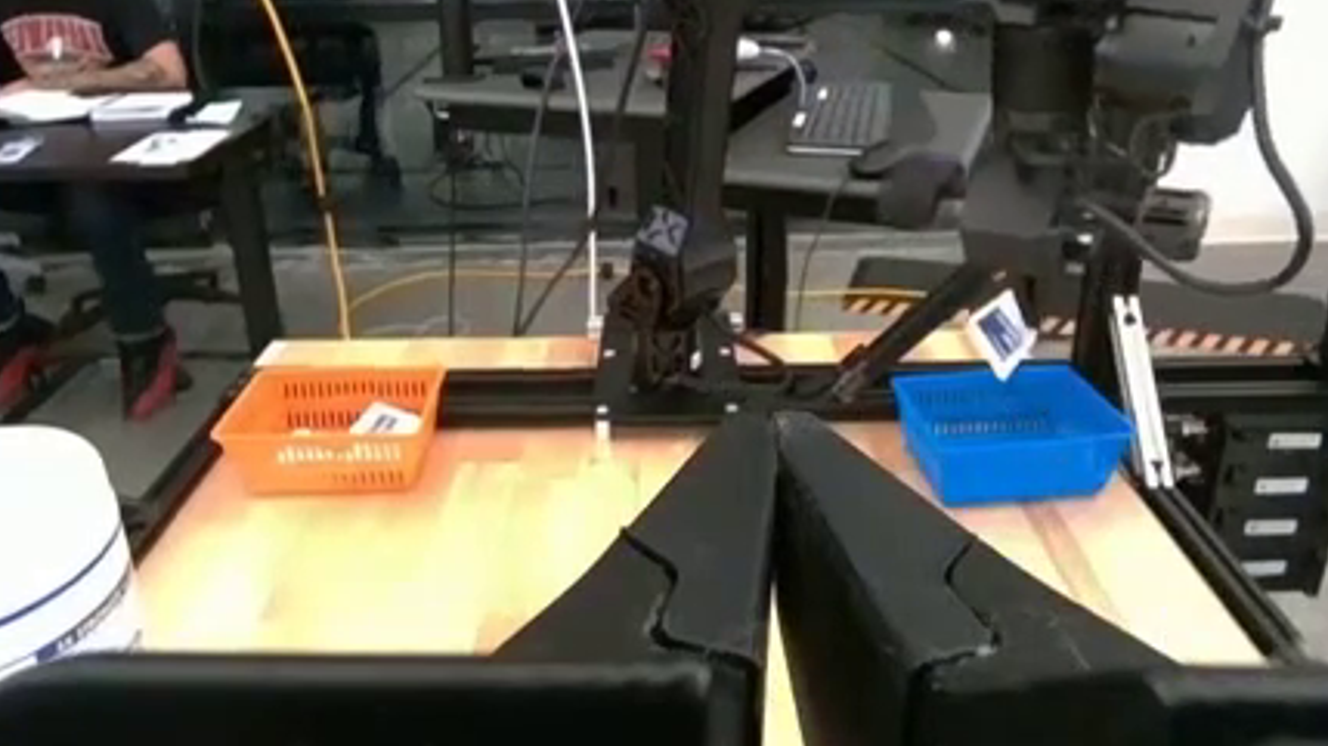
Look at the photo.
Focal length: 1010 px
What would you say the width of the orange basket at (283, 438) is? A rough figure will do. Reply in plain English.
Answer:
The orange basket at (283, 438) is roughly 16 centimeters across.
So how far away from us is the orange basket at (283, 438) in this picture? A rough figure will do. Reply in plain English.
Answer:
The camera sees the orange basket at (283, 438) at a depth of 73 centimeters.
